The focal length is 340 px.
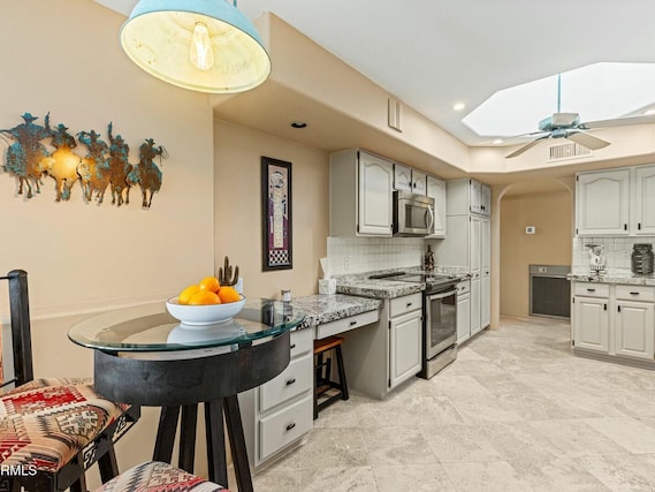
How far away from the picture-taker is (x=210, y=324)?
1.24 m

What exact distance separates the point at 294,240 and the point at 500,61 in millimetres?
1953

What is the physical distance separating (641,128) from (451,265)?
7.76 feet

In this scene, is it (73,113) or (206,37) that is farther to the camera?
(73,113)

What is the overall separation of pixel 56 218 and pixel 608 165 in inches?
198

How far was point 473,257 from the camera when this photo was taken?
15.1ft

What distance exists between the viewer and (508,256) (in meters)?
6.35

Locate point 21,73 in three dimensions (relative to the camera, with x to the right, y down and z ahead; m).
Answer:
(-1.27, -0.72, 1.40)

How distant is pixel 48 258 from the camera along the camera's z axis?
1484 mm

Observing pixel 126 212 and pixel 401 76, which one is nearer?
pixel 126 212

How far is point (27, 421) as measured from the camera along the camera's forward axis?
36.3 inches

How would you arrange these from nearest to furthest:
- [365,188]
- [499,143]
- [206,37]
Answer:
[206,37] < [365,188] < [499,143]

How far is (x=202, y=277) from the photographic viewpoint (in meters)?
2.07

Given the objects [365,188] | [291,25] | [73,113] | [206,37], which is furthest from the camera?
[365,188]

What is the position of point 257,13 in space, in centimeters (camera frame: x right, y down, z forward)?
(-36, -120, 176)

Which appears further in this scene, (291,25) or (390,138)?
(390,138)

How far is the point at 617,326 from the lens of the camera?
3783 mm

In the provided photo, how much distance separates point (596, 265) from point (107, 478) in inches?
198

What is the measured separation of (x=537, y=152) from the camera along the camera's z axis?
4093mm

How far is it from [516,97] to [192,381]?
145 inches

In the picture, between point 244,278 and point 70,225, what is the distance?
3.74 ft

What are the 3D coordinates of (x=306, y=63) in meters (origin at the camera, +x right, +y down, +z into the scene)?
(-0.12, -1.05, 1.97)

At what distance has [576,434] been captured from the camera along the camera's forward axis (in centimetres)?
237
